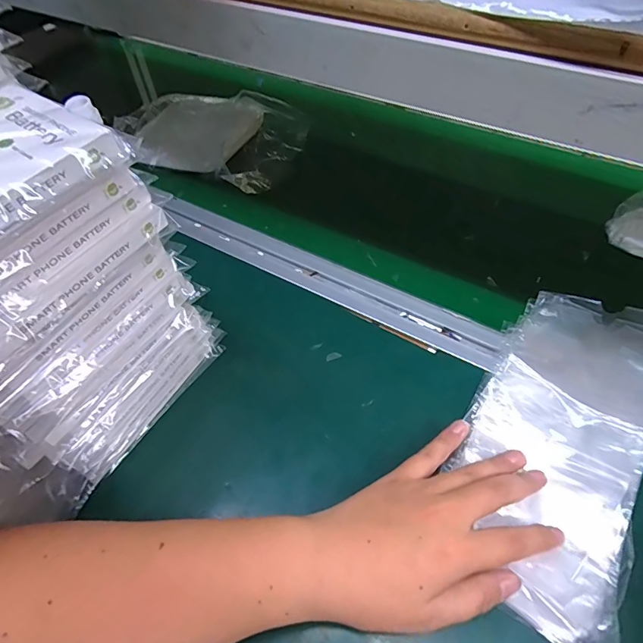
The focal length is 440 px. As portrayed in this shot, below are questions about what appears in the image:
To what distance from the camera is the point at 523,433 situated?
319 millimetres

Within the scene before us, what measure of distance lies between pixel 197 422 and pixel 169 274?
0.407ft

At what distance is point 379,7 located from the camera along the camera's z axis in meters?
0.254

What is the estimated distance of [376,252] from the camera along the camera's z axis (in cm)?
45.7

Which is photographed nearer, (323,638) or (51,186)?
(51,186)

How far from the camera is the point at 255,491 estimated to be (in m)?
0.323

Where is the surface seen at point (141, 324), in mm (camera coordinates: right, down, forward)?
(-117, 2, 289)

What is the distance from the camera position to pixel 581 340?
0.320 meters

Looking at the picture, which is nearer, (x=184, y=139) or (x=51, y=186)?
(x=51, y=186)

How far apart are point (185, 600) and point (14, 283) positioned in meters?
0.179

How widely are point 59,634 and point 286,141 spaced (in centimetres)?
53.3

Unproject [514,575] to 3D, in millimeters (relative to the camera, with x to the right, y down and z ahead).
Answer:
(112, 147, 257)

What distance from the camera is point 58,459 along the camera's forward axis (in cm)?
27.2

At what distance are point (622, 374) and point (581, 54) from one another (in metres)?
0.206

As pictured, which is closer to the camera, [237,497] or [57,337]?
[57,337]

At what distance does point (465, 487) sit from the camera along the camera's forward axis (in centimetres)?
27.1

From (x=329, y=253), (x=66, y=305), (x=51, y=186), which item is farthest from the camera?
(x=329, y=253)

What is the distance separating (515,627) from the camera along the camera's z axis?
259mm

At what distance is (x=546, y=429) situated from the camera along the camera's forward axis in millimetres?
317

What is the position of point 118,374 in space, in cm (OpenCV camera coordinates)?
(-13.2, 3.5, 29.0)

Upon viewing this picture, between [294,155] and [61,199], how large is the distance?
1.301ft

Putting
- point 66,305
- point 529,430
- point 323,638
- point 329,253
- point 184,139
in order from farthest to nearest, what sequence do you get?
point 184,139
point 329,253
point 529,430
point 323,638
point 66,305

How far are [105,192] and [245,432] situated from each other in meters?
0.200
